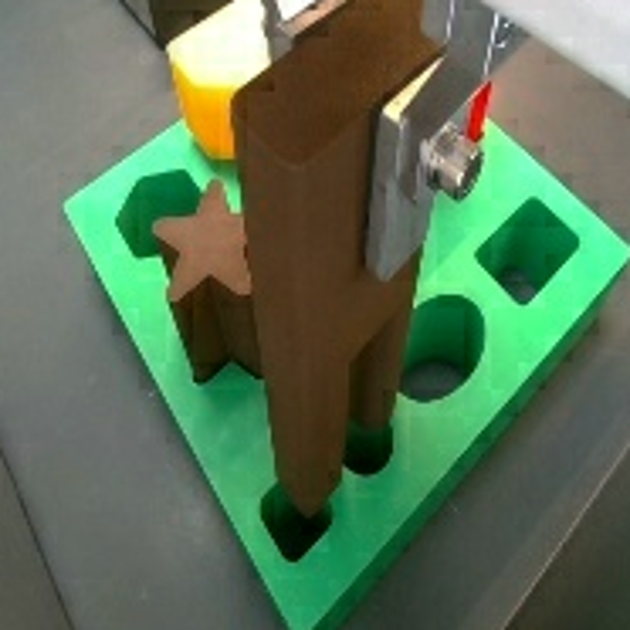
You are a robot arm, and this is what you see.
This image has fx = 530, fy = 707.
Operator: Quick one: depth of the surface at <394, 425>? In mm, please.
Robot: 246 millimetres
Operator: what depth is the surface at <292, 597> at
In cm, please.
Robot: 21.7 centimetres
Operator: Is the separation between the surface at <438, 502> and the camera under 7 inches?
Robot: no
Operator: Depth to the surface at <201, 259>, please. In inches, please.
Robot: 8.9 inches
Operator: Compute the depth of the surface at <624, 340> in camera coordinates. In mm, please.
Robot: 315 millimetres
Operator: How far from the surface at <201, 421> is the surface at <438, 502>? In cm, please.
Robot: 12.0 centimetres
